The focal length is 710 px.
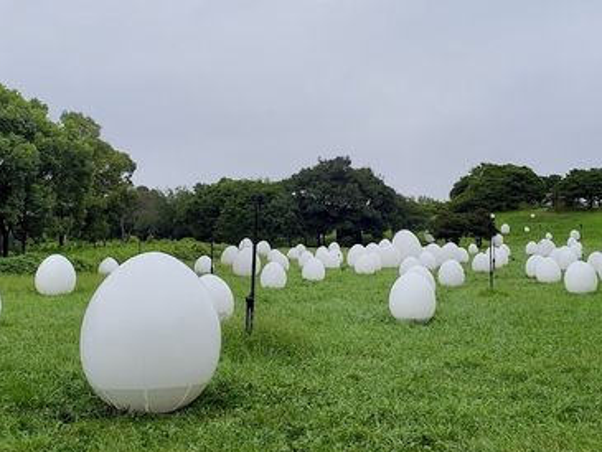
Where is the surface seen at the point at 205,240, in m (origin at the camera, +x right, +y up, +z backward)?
(-8.49, -1.21, -65.62)

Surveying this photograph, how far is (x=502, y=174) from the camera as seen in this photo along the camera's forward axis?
6720cm

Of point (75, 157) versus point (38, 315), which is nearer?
point (38, 315)

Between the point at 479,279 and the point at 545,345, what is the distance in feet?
55.2

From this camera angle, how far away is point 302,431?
804 cm

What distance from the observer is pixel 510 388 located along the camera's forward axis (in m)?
9.85

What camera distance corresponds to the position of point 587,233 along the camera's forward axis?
54.5 m

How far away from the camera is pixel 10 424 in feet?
27.6

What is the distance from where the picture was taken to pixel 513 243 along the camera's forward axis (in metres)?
53.2

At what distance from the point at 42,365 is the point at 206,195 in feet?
177

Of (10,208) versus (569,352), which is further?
(10,208)

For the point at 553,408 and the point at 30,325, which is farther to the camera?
the point at 30,325

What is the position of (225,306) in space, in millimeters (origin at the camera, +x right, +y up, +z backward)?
(-1704, -1819, -16751)

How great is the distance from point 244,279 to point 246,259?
5515 mm

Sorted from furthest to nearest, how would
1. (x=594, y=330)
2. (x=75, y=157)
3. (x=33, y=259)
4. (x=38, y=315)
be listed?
(x=75, y=157)
(x=33, y=259)
(x=38, y=315)
(x=594, y=330)

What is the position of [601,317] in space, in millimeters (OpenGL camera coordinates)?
(7201, -2206, -16679)

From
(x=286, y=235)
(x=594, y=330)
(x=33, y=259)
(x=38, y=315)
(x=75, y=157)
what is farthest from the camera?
(x=286, y=235)

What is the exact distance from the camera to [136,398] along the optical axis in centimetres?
857

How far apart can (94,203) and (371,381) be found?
43712 millimetres

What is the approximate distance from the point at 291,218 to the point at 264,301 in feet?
113

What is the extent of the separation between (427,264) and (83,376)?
22980 mm

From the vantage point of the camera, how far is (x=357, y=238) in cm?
5951

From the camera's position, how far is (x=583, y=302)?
1984 centimetres
